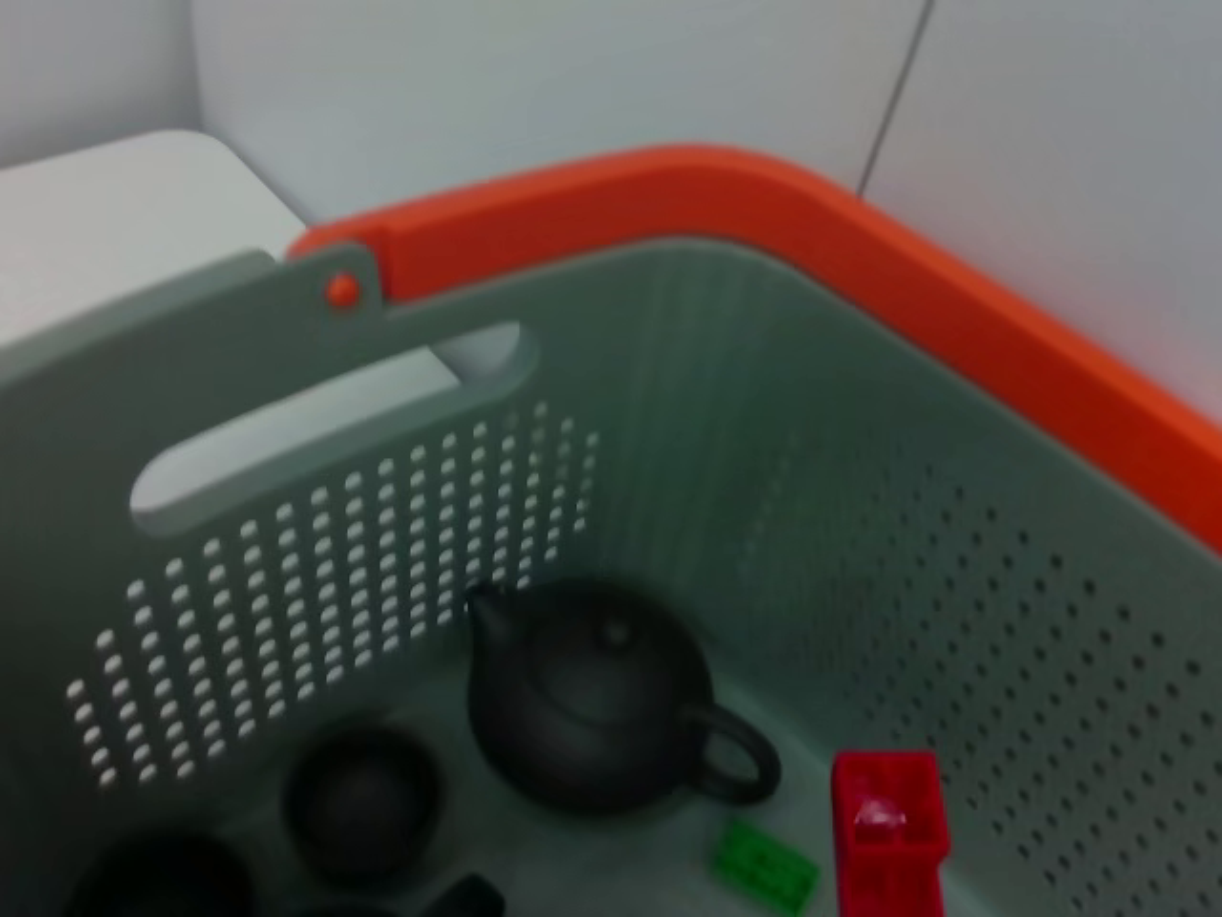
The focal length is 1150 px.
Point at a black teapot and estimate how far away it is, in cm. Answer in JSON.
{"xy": [592, 707], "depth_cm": 35.8}
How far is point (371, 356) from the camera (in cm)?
28.4
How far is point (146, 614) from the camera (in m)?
0.289
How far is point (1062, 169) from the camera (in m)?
0.283
